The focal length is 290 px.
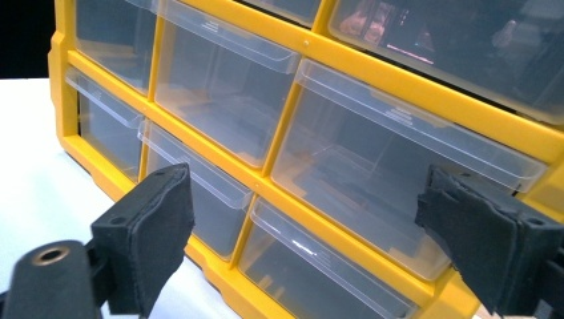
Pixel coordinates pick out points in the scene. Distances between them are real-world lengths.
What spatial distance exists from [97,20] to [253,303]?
0.889 ft

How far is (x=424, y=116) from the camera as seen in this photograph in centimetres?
12.9

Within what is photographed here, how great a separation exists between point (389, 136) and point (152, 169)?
0.207m

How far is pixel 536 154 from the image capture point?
0.114 metres

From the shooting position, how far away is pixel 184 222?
0.296ft

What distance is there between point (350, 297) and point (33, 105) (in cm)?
45.7

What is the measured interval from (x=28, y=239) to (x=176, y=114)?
15.7 centimetres

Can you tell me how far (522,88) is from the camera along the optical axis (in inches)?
4.60

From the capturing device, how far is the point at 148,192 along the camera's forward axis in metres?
0.079

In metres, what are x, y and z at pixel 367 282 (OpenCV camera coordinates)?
(0.051, 0.072, 0.169)

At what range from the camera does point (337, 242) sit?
0.173m

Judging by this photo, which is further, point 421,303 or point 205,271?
point 205,271

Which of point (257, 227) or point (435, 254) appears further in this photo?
point (257, 227)

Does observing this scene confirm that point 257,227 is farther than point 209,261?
No

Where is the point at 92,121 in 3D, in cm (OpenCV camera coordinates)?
(-19.7, -4.0, 30.0)

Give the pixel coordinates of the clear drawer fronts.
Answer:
[220,100]

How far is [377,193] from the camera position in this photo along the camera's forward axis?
0.158 metres

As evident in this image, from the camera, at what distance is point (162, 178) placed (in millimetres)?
87
